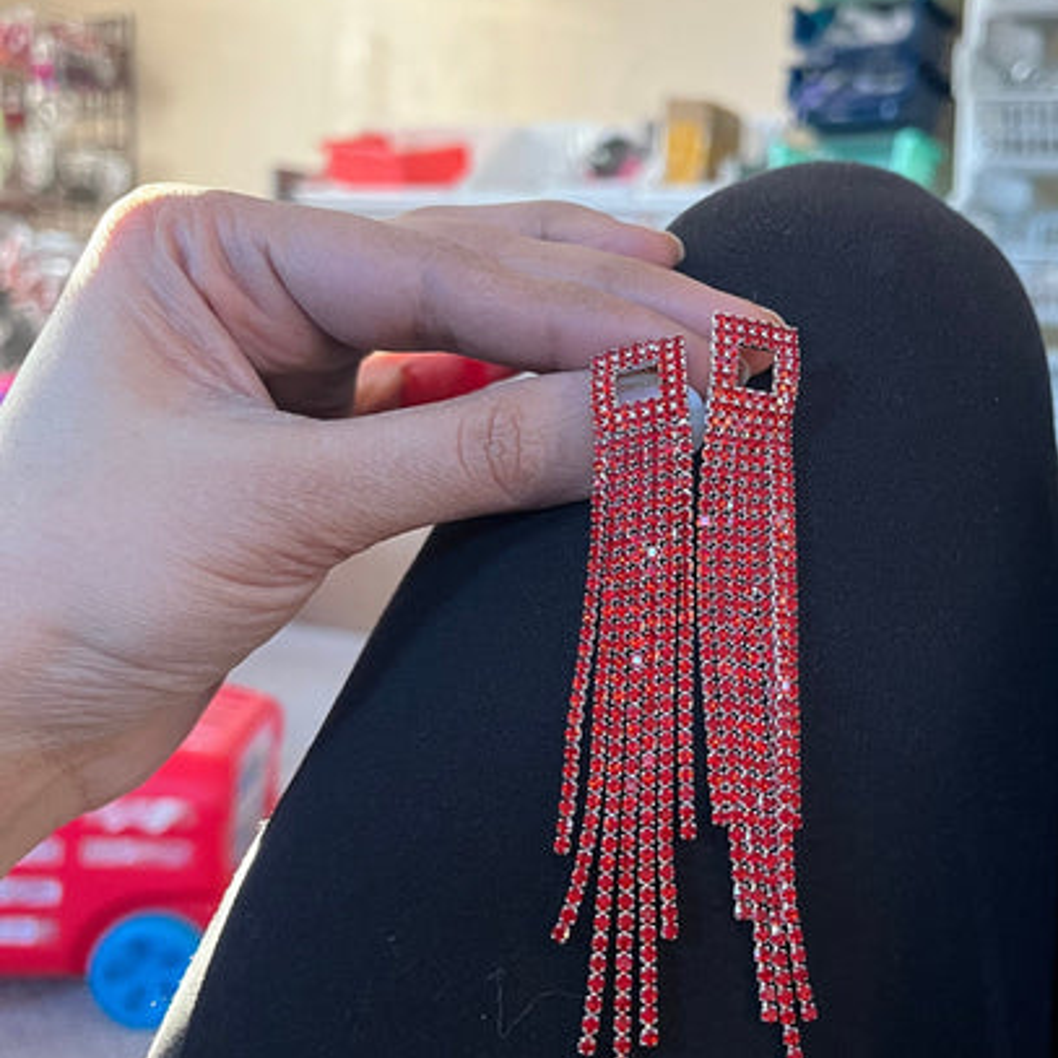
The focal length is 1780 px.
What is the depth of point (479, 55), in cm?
264.9
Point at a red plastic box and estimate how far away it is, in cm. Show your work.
Pixel: (396, 159)
Opposite edges: (326, 159), (471, 162)
Span in the image = sqrt((471 - 326)^2 + (162 - 159)^2) = 145 px
Real span ≈ 20.7 cm
Depth = focal length * real span / span in the image = 1780 * 20.7 / 145 = 254.1 cm
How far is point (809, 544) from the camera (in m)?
0.884
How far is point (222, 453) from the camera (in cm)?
88.8
